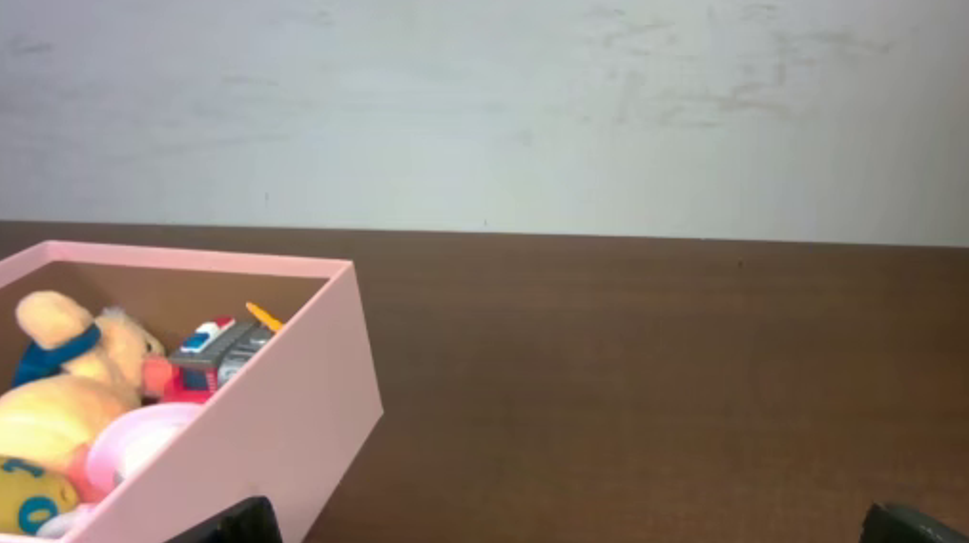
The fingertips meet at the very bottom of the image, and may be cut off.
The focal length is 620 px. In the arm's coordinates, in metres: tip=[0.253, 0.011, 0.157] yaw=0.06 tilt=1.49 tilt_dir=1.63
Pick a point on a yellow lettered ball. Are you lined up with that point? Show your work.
Yellow lettered ball: pixel (25, 494)
Where the gripper would land if lowered straight down: below the picture
Error right in the picture ≈ -0.221 m
Error up in the picture ≈ 0.109 m
Picture right, in the arm's axes = (cos(yaw), sin(yaw)) = (cos(0.06), sin(0.06)) = (0.998, 0.060)
Picture up, in the arm's axes = (-sin(yaw), cos(yaw)) = (-0.060, 0.998)
Move = error right · picture right + error up · picture up = -0.221 · (0.998, 0.060) + 0.109 · (-0.060, 0.998) = (-0.227, 0.096) m
Target = tip + move = (0.253, 0.011) + (-0.227, 0.096) = (0.026, 0.107) m
Length of the move = √((-0.227)² + 0.096²) = 0.246 m
Lined up (within 0.02 m)? 0.246 ≥ 0.02, so no
